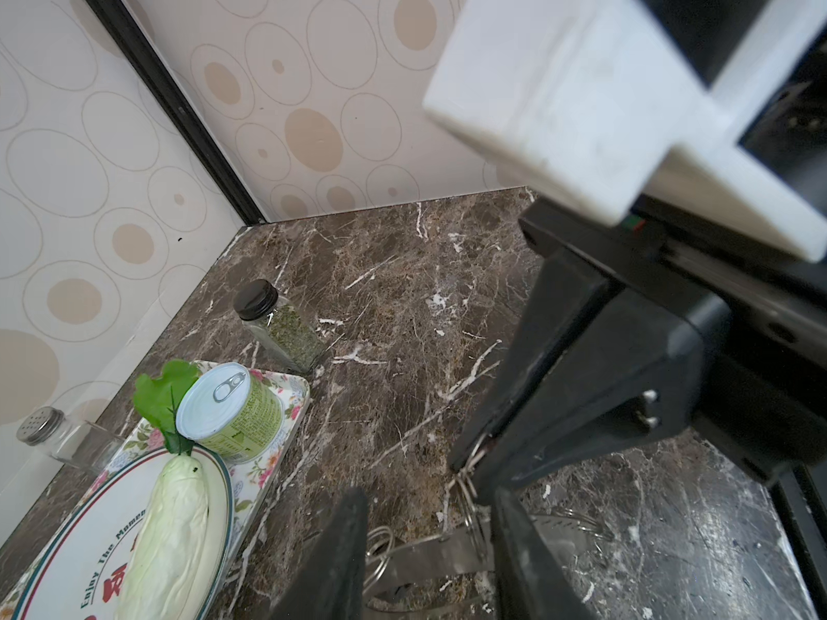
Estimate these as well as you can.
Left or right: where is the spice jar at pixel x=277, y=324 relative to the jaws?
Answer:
left
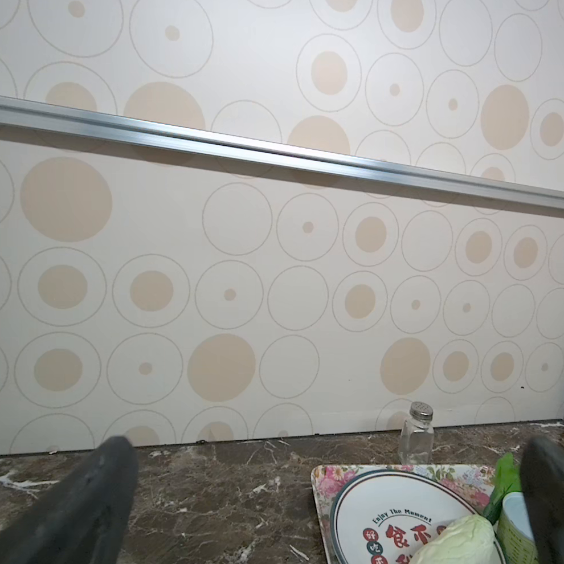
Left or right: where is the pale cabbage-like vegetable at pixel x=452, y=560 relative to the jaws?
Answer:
right
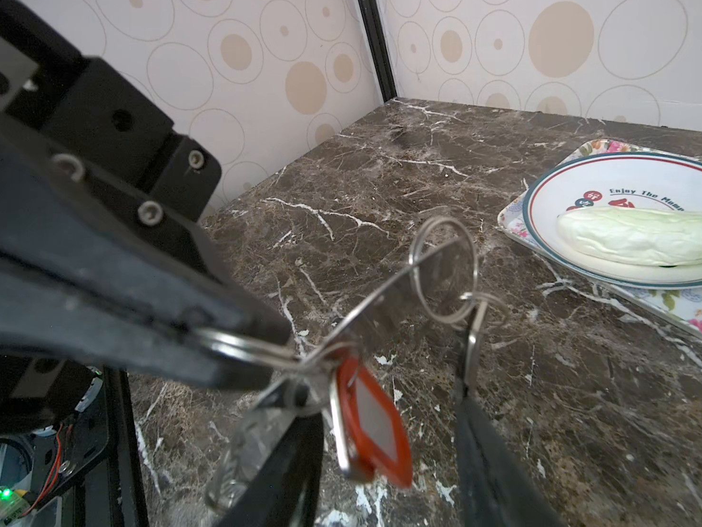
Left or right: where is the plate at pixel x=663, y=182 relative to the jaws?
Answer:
right
